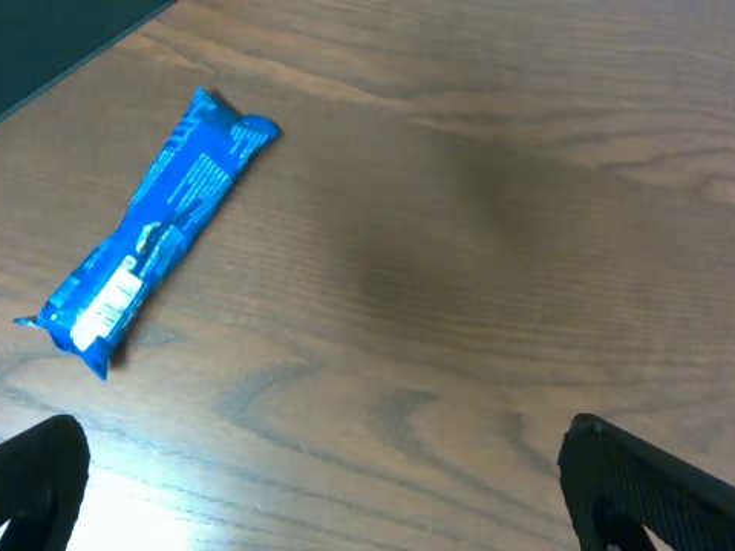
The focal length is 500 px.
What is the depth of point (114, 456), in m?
0.28
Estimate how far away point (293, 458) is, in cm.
29.3
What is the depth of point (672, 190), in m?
0.36
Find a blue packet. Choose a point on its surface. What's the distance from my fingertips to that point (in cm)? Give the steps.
Where the fingertips would meet: at (315, 455), depth ≈ 9.5 cm
Blue packet: at (215, 143), depth ≈ 28.5 cm
Forward = object depth − fingertip depth = 28.5 − 9.5 = 19.0 cm
Right of the fingertips ≈ -5.8 cm
Down from the fingertips ≈ -10.9 cm
Straight-line distance = √(forward² + right² + down²) = √(19.0² + (-5.8)² + (-10.9)²) = 22.7 cm
